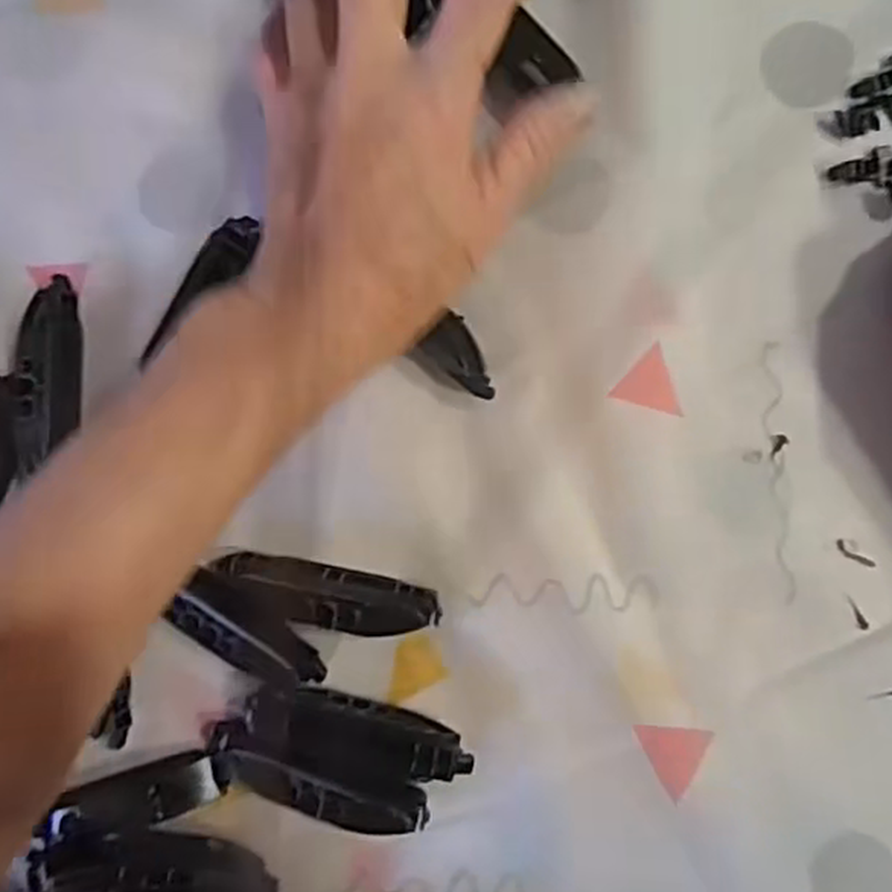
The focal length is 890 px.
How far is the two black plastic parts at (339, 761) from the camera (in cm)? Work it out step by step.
Edge pixels: (220, 717), (454, 780)
Physical size ≈ 8.9 cm
Size in the image = √((454 - 220)² + (780 - 717)²) = 242 px
Depth = focal length · physical size / size in the image = 890 · 8.9 / 242 = 32.7 cm
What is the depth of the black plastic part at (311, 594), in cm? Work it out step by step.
Edge pixels: (208, 567), (441, 615)
Physical size ≈ 8.8 cm
Size in the image = √((441 - 208)² + (615 - 567)²) = 238 px
Depth = focal length · physical size / size in the image = 890 · 8.8 / 238 = 32.9 cm
